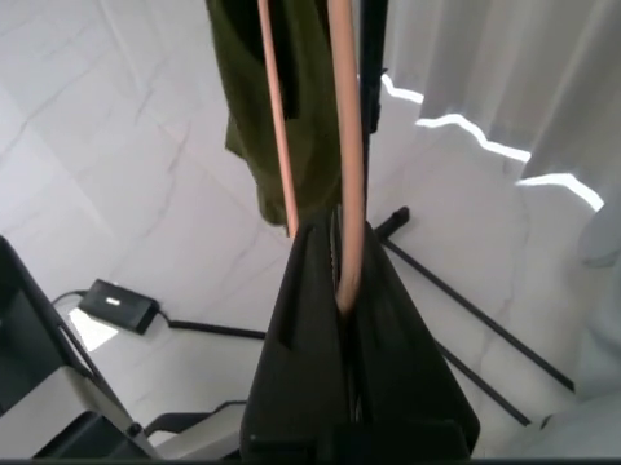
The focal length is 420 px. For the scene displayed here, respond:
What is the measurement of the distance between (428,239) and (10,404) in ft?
3.524

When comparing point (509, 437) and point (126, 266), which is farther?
point (126, 266)

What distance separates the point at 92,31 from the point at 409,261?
190.6 centimetres

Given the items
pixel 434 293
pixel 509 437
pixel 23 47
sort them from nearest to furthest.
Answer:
pixel 509 437, pixel 434 293, pixel 23 47

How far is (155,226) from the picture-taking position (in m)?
1.298

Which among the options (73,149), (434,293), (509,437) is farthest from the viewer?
(73,149)

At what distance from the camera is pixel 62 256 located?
4.137ft

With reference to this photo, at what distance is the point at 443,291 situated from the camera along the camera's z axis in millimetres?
1125

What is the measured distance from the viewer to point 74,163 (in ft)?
4.886

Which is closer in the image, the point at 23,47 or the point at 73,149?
the point at 73,149

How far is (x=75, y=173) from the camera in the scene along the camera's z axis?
146.3cm

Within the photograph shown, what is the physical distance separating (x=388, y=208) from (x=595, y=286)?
58.0cm

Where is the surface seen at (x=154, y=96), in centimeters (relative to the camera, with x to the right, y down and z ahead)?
(-63.4, -55.6, 167.2)

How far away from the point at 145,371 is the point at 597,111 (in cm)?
134.2

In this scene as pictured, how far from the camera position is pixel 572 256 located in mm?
1150

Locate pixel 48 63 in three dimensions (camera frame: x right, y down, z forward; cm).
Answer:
(-122.1, -78.8, 188.4)

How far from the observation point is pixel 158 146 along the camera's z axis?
1.502 metres

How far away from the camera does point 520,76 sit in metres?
1.203

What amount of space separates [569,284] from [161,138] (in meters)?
1.391

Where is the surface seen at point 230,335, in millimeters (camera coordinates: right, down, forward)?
(-207, 266, 1078)

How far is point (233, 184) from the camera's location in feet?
4.553

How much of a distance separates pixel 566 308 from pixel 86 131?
1.711 m

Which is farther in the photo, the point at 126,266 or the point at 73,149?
the point at 73,149
